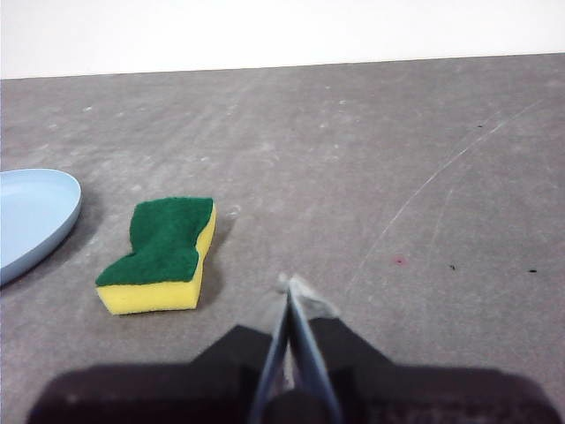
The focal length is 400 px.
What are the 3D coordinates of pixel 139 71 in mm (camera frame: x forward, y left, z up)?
(841, 316, 294)

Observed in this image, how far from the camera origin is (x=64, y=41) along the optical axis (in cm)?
83.1

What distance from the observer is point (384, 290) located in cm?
28.3

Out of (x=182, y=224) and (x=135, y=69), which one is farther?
(x=135, y=69)

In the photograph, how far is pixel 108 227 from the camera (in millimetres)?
381

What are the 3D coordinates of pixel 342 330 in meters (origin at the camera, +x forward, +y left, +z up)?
(0.095, -0.012, -0.028)

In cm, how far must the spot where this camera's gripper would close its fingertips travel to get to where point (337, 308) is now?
14.9

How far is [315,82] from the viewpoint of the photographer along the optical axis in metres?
0.676

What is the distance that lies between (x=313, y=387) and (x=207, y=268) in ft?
0.792

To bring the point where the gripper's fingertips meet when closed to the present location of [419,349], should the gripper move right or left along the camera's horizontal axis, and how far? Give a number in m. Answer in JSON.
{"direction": "right", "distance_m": 0.079}

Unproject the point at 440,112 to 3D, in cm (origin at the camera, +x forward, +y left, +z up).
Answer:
(52.2, -19.7, 12.8)

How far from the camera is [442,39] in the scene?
27.61 inches

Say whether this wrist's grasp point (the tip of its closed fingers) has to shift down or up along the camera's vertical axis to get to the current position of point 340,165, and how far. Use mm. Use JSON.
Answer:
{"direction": "up", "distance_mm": 75}

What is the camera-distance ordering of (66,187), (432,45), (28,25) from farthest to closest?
1. (28,25)
2. (432,45)
3. (66,187)

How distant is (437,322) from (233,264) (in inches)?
6.16

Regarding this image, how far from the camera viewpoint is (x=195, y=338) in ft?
0.869

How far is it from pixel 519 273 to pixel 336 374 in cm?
26.3

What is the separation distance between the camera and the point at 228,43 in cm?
77.5

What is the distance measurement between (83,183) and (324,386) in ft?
1.500

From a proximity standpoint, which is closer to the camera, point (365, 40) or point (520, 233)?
point (520, 233)

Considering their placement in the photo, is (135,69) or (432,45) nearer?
(432,45)

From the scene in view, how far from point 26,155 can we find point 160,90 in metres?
0.262

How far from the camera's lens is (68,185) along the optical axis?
0.408m

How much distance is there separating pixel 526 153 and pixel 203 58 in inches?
24.41

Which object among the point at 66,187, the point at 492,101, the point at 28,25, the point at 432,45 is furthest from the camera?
the point at 28,25

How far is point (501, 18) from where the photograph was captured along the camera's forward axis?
2.185 feet

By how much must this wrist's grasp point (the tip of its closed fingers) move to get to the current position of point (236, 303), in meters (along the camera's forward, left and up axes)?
(0.152, 0.038, -0.041)
